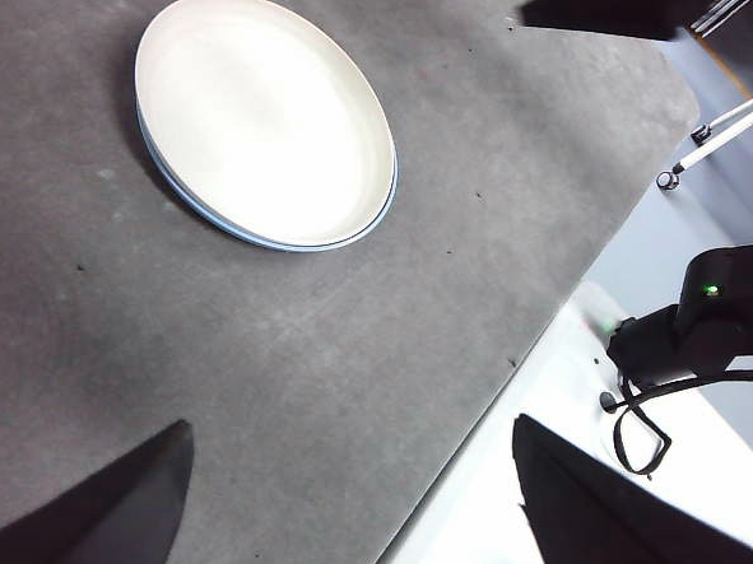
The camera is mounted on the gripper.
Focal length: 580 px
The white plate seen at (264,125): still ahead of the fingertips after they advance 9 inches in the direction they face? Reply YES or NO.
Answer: YES
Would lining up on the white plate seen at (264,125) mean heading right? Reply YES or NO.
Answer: NO
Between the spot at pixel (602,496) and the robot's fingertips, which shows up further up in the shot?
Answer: the robot's fingertips
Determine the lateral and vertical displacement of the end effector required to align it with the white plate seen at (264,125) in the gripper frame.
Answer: 2.8 inches to the left, then 1.4 inches up
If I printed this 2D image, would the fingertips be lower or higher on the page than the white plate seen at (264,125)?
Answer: lower
